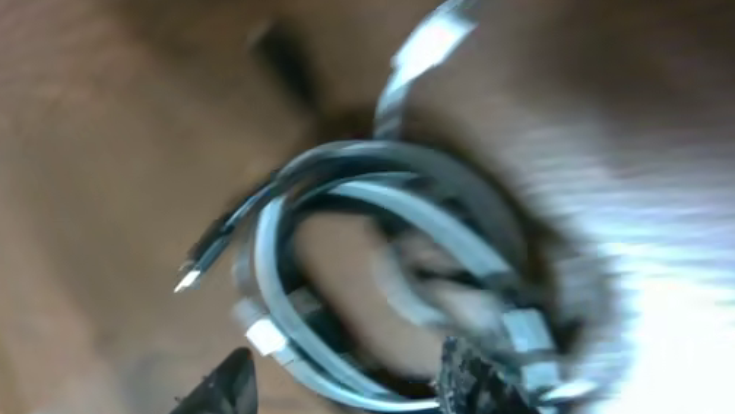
Measured point to point, the spot at pixel (75, 359) and the blurred coil @ (370, 256) are 18.5 inches apart.
Measured point to point, the spot at pixel (409, 170) and the spot at pixel (661, 259) are 2.8 inches apart.
Measured point to point, the spot at pixel (713, 329) and the spot at pixel (614, 179) are 1.7 inches apart.
